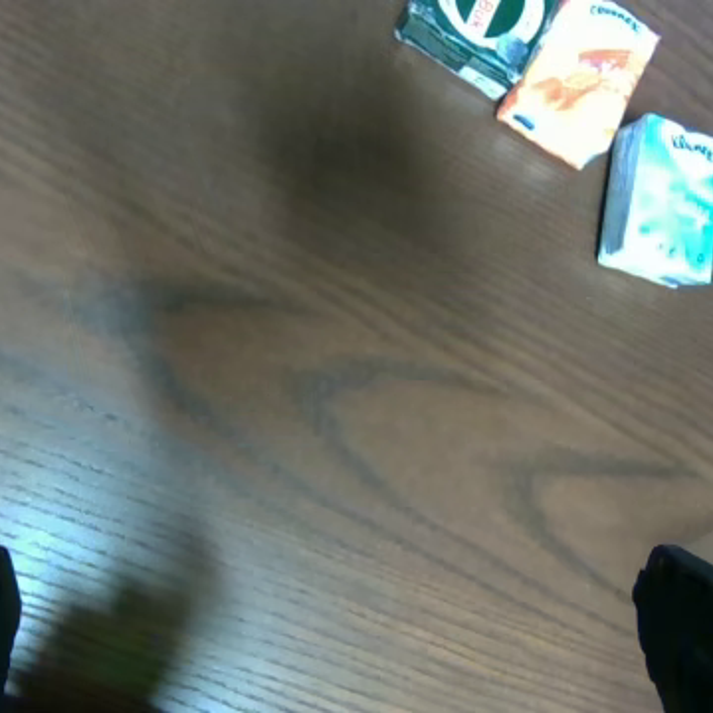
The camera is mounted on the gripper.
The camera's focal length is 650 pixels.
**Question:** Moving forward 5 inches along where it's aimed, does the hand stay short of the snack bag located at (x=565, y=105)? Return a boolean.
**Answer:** true

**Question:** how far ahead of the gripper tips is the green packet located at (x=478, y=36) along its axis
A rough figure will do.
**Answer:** 10 inches

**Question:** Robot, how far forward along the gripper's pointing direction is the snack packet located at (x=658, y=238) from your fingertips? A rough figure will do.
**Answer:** 9 inches

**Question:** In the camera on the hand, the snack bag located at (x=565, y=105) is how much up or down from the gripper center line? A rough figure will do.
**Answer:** up 2 inches

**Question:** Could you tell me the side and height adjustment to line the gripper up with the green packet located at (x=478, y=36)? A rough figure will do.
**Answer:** right 3 inches / up 3 inches

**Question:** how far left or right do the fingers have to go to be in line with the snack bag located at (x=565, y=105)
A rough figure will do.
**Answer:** right 4 inches

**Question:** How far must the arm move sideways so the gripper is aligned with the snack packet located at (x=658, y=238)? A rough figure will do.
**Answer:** right 6 inches

